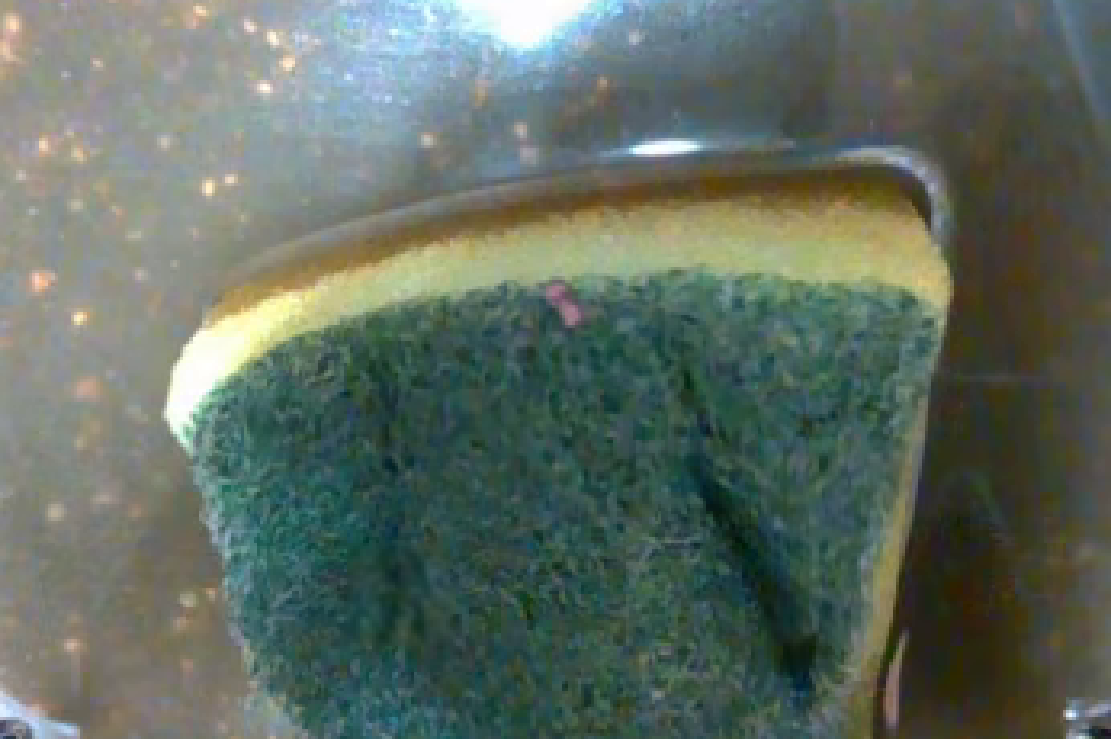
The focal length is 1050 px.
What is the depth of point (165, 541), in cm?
10.1
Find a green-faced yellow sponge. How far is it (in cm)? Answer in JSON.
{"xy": [553, 563], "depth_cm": 7.4}
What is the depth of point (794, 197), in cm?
7.2
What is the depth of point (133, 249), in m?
0.094
